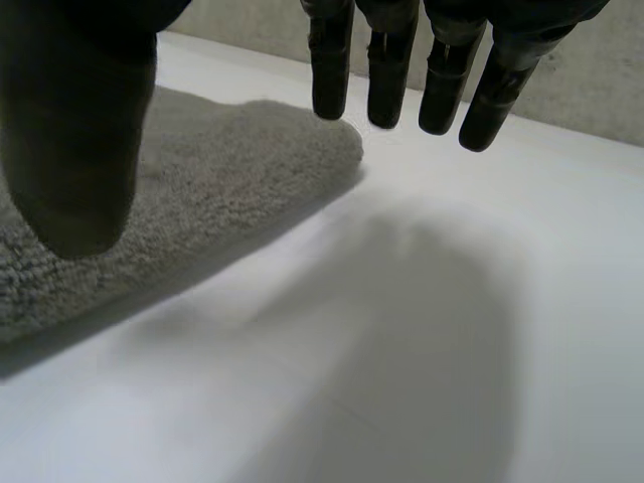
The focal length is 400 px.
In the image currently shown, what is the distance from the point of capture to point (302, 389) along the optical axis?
0.12m

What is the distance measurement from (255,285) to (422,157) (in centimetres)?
20.8

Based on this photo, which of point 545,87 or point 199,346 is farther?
point 545,87

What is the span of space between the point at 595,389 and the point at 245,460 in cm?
12.1

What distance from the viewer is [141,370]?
0.12m

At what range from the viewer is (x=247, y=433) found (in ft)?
0.36

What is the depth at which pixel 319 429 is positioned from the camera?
0.11 meters

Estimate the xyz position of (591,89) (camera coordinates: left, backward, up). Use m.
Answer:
(-0.340, -0.489, 0.186)

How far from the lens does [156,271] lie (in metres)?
0.15

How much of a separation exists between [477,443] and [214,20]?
0.87 metres

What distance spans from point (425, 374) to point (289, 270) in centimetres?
7.1

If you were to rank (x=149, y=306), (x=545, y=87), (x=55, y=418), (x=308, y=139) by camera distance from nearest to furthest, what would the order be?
(x=55, y=418) → (x=149, y=306) → (x=308, y=139) → (x=545, y=87)

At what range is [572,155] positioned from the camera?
0.40 meters

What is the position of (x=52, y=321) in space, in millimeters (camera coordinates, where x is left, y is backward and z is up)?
(86, -127, -27)

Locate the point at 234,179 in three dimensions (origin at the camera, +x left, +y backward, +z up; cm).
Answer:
(4.1, -19.4, 2.9)

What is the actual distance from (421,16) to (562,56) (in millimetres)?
198

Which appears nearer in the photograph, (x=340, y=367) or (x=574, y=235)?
(x=340, y=367)

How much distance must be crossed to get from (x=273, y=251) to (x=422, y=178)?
142mm

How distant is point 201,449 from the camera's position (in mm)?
106

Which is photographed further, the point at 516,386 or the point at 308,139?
the point at 308,139

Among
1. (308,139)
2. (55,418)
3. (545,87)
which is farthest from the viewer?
(545,87)

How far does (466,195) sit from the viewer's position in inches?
10.49

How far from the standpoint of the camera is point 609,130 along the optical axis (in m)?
0.49
